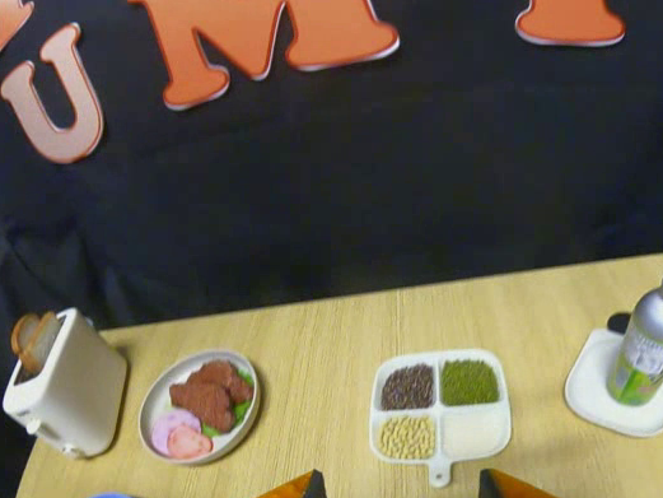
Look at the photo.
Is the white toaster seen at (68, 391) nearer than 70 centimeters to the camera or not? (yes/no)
Yes.
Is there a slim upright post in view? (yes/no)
No.
